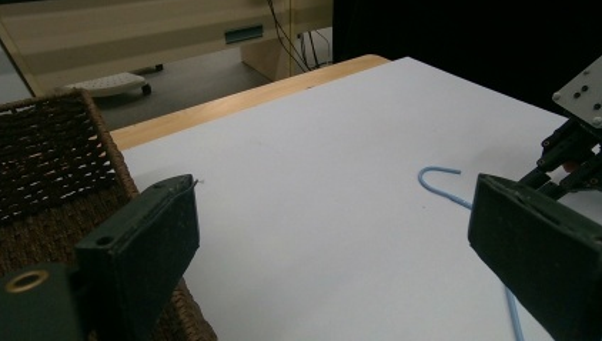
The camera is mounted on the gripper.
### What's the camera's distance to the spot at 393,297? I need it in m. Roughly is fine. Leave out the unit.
0.27

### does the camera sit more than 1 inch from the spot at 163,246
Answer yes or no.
Yes

